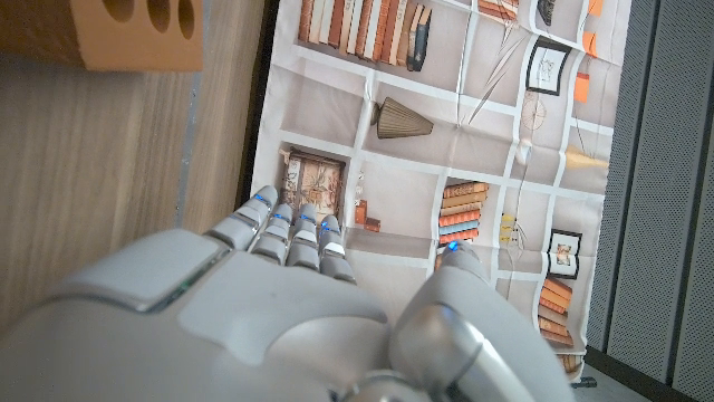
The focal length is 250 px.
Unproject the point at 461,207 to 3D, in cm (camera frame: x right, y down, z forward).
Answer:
(24.7, 0.0, 55.9)

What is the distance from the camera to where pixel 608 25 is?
60.3cm

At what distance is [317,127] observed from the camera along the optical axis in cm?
47.7

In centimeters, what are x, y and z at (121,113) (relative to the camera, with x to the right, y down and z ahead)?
(-14.5, -5.4, 15.5)

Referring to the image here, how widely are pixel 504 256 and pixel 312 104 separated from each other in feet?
1.721

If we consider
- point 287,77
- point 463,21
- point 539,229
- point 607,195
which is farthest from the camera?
point 607,195

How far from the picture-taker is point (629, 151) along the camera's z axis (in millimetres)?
1095

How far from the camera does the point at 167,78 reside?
198 mm

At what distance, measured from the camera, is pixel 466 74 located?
0.533 metres

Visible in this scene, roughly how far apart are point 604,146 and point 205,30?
0.861 metres

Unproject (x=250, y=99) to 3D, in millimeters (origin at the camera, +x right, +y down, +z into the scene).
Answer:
(-185, -179, 448)

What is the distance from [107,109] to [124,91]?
1.8 cm

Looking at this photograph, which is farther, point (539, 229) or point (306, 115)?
point (539, 229)

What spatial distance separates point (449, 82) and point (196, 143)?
490 millimetres

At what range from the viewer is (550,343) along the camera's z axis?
594mm

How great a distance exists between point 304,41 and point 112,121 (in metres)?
0.394

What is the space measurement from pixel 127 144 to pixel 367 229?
0.396 meters

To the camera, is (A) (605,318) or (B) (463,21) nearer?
(B) (463,21)

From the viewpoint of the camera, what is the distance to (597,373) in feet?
3.607

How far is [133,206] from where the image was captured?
0.588 ft

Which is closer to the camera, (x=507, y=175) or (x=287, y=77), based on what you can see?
(x=287, y=77)

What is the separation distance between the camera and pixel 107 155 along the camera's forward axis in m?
0.149

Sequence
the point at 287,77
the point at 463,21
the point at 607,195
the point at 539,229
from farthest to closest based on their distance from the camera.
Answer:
the point at 607,195, the point at 539,229, the point at 463,21, the point at 287,77
